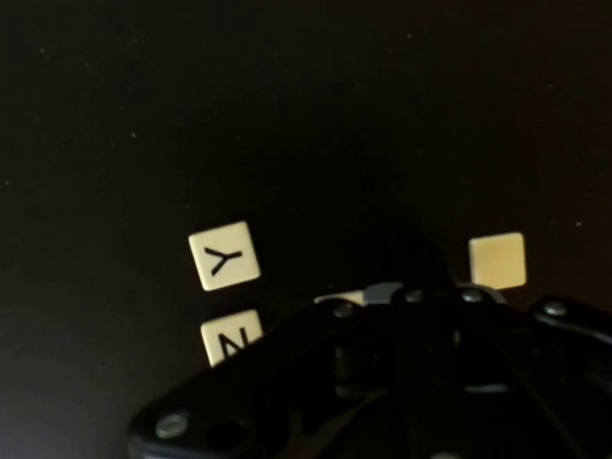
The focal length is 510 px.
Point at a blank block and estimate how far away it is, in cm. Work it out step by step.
Location: (497, 260)
Edge pixels: (469, 263), (526, 259)
Span in the image = sqrt((526 - 469)^2 + (263 - 259)^2) = 57 px
True span ≈ 2.1 cm
Distance from the camera = focal length * true span / span in the image = 510 * 2.1 / 57 = 18.8 cm
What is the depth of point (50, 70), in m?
0.150
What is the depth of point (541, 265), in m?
0.183
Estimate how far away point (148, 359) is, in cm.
16.7
